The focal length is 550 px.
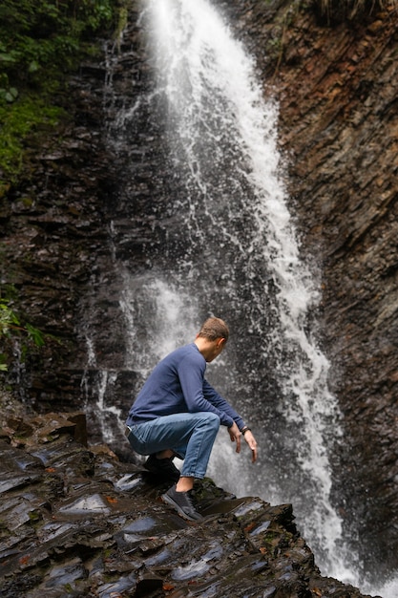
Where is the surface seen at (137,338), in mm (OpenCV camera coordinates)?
(-896, 581, 8047)

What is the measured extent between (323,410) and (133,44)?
8658 mm

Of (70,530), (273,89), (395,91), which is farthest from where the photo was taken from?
(273,89)

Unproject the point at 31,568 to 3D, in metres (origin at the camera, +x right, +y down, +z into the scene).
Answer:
(-0.85, 1.36, 2.78)

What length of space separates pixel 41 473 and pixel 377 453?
4765mm

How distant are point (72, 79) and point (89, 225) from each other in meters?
3.57

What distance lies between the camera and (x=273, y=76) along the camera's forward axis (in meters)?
10.8

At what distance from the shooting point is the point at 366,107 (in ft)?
30.3

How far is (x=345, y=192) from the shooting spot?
898 cm

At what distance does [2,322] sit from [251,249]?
4.48m

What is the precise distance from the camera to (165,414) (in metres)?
3.83

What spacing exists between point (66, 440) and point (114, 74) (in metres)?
8.65

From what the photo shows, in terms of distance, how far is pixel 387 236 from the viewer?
8242 mm

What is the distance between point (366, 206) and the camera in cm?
862

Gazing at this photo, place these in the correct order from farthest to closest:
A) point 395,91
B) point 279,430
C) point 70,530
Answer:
point 395,91, point 279,430, point 70,530

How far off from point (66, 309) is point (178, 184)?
3.22 m

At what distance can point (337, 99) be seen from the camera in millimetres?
9695

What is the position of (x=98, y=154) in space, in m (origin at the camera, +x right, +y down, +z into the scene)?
(-1.81, -2.61, 9.90)

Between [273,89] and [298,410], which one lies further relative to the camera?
[273,89]

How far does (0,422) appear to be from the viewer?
496 cm

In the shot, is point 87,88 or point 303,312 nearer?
point 303,312

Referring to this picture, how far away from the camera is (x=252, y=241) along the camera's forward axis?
30.0 ft

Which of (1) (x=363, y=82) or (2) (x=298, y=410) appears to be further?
(1) (x=363, y=82)
